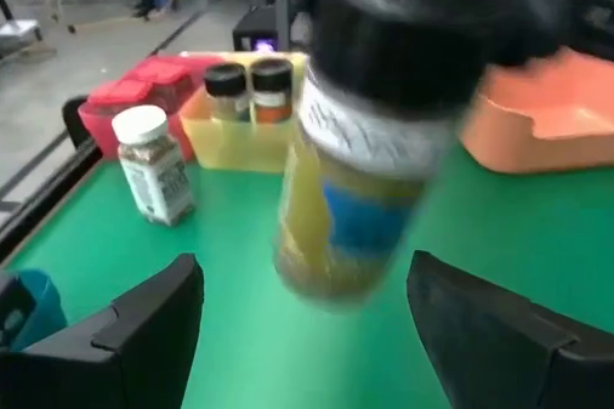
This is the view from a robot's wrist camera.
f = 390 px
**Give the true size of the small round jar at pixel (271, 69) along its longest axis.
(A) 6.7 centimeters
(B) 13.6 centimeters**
(A)

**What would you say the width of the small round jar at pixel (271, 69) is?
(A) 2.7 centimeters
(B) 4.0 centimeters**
(B)

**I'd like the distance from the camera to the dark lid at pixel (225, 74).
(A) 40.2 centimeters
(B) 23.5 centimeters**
(A)

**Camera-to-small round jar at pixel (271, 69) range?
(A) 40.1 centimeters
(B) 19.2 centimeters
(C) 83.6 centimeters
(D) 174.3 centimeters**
(A)

